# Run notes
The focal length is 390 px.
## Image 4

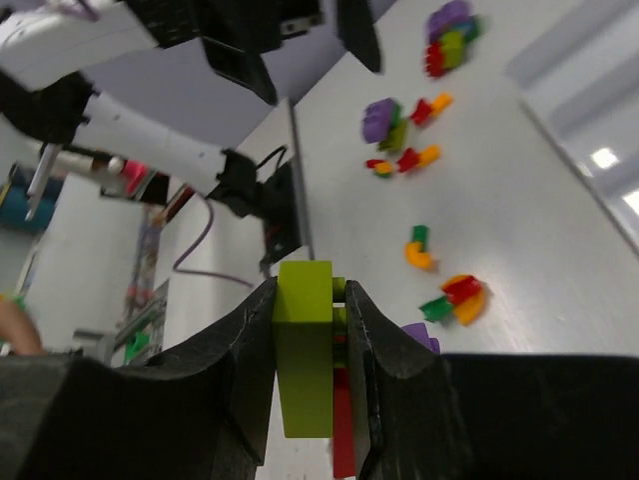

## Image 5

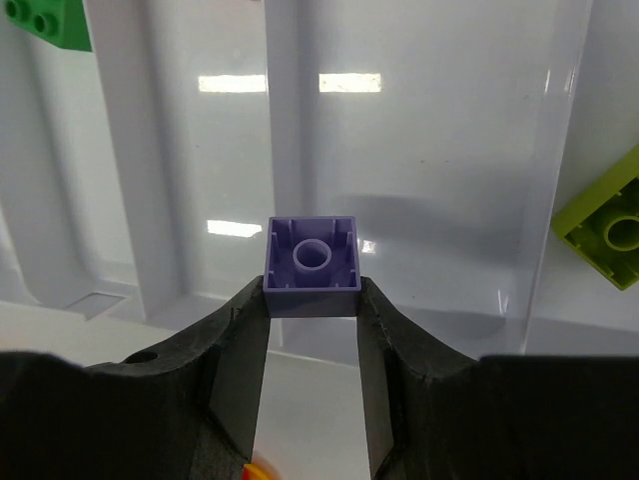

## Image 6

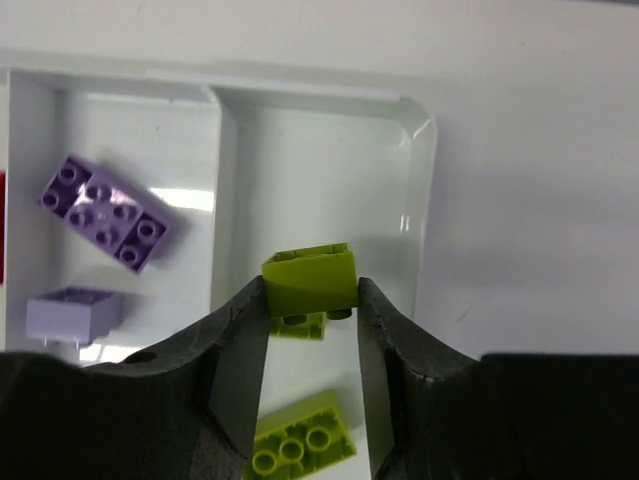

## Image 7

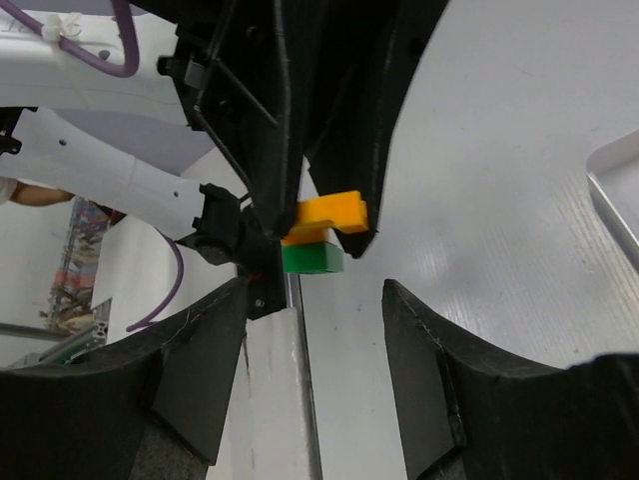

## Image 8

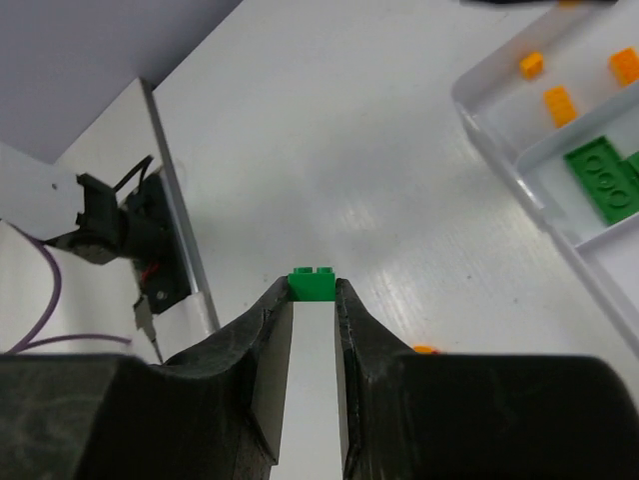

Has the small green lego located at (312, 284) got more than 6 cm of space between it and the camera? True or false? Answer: true
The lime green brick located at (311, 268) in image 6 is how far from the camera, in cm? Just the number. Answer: 13.1
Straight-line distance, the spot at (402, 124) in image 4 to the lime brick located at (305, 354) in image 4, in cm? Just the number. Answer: 47.9
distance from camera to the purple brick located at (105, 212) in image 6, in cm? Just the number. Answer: 19.8
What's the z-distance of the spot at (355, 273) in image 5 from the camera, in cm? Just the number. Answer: 13.2
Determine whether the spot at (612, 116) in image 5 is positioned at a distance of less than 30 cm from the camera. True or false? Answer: true
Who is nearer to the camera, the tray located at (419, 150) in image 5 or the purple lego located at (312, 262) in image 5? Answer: purple lego
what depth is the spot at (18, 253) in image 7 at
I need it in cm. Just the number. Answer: 200.7
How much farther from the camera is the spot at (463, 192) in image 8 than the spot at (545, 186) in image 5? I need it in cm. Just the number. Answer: 22.3
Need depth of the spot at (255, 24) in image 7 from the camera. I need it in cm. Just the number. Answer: 14.5
